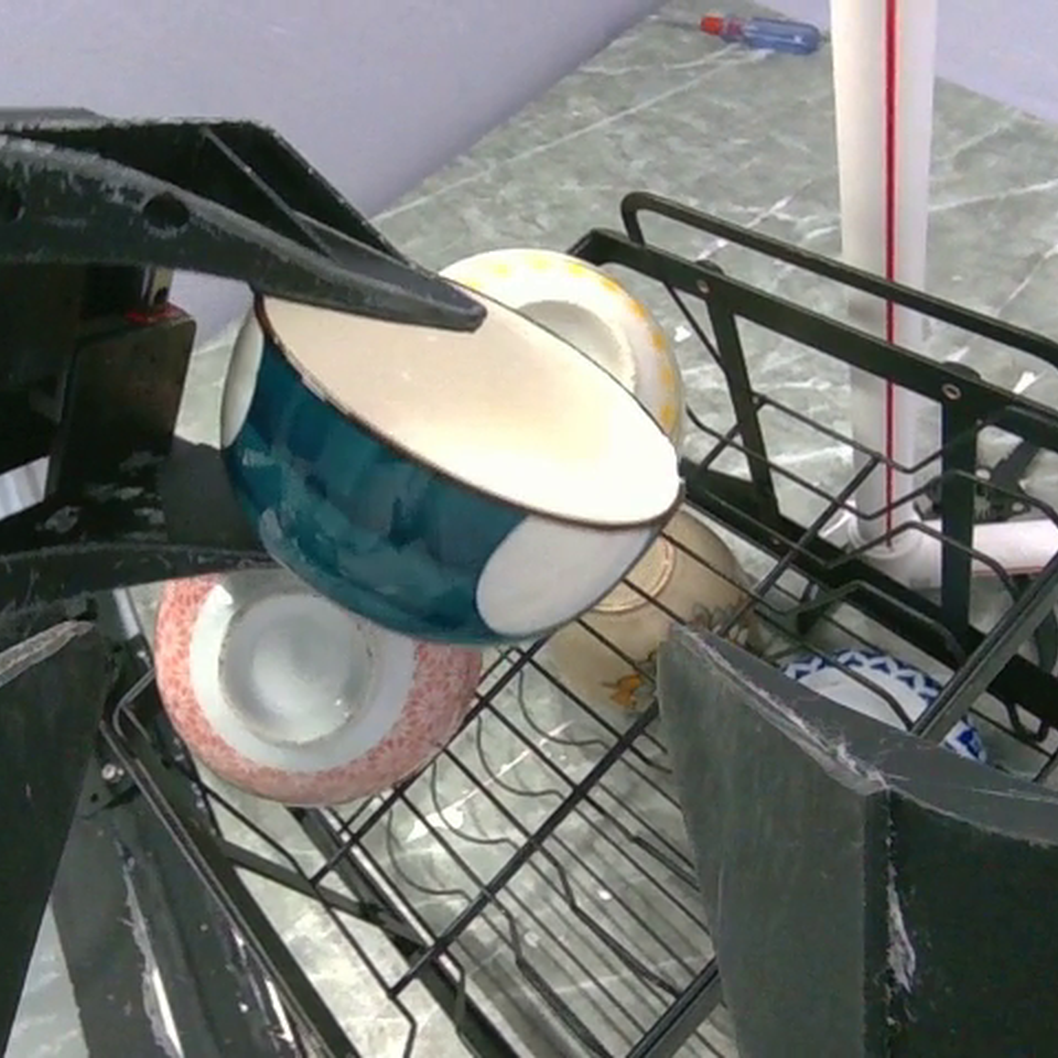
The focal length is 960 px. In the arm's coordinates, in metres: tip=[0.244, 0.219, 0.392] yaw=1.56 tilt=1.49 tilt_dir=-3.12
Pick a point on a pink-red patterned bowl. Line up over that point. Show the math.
Pink-red patterned bowl: at (320, 704)
Going straight down, the gripper lands at: (730, 1008)
Offset right in the image ≈ -0.075 m
Offset up in the image ≈ 0.051 m
Image right, in the arm's axes = (cos(yaw), sin(yaw)) = (cos(1.56), sin(1.56)) = (0.011, 1.000)
Image up, in the arm's axes = (-sin(yaw), cos(yaw)) = (-1.000, 0.011)
Move = offset right * image right + offset up * image up = -0.075 * (0.011, 1.000) + 0.051 * (-1.000, 0.011) = (-0.052, -0.074) m
New position = tip + move = (0.244, 0.219) + (-0.052, -0.074) = (0.192, 0.145) m
Length of the move = sqrt((-0.052)^2 + (-0.074)^2) = 0.090 m
Lined up before the move (within 0.02 m)? 0.090 >= 0.02, so no
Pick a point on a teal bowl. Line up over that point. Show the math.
Teal bowl: at (450, 461)
Going straight down, the gripper lands at: (730, 1008)
Offset right in the image ≈ 0.004 m
Offset up in the image ≈ 0.050 m
Image right, in the arm's axes = (cos(yaw), sin(yaw)) = (cos(1.56), sin(1.56)) = (0.011, 1.000)
Image up, in the arm's axes = (-sin(yaw), cos(yaw)) = (-1.000, 0.011)
Move = offset right * image right + offset up * image up = 0.004 * (0.011, 1.000) + 0.050 * (-1.000, 0.011) = (-0.050, 0.005) m
New position = tip + move = (0.244, 0.219) + (-0.050, 0.005) = (0.194, 0.224) m
Length of the move = sqrt((-0.050)^2 + 0.005^2) = 0.050 m
Lined up before the move (within 0.02 m)? 0.050 >= 0.02, so no
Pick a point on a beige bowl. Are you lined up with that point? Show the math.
Beige bowl: at (691, 578)
Going straight down, the gripper lands at: (730, 1008)
Offset right in the image ≈ 0.023 m (measured parallel to the ground, though from here the point appears left of the landing spot)
Offset up in the image ≈ 0.180 m
Image right, in the arm's axes = (cos(yaw), sin(yaw)) = (cos(1.56), sin(1.56)) = (0.011, 1.000)
Image up, in the arm's axes = (-sin(yaw), cos(yaw)) = (-1.000, 0.011)
Move = offset right * image right + offset up * image up = 0.023 * (0.011, 1.000) + 0.180 * (-1.000, 0.011) = (-0.180, 0.025) m
New position = tip + move = (0.244, 0.219) + (-0.180, 0.025) = (0.064, 0.244) m
Length of the move = sqrt((-0.180)^2 + 0.025^2) = 0.182 m
Lined up (within 0.02 m)? 0.182 >= 0.02, so no
